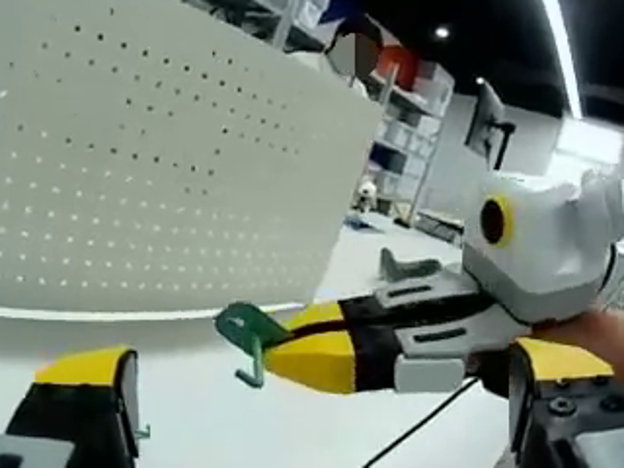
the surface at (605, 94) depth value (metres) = 4.05
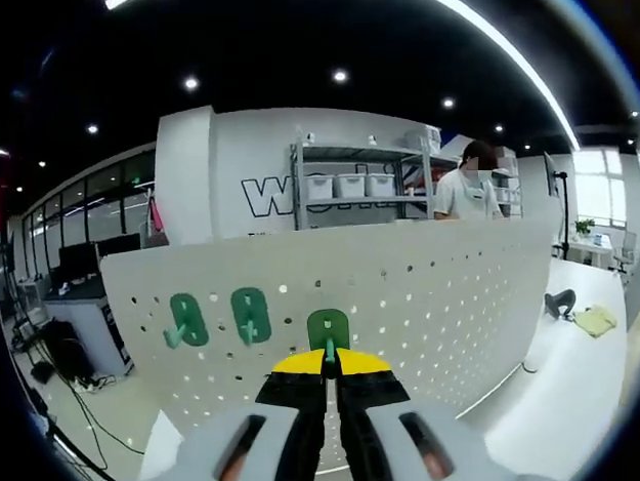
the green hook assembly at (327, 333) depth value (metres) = 0.12
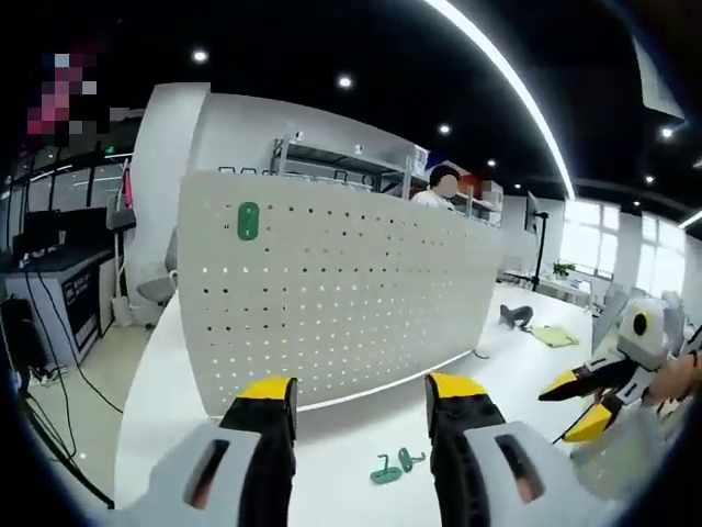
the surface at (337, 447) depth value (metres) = 0.28
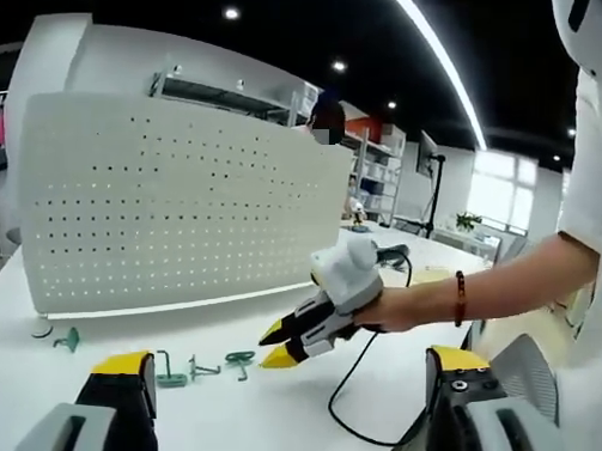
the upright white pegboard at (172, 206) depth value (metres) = 0.38
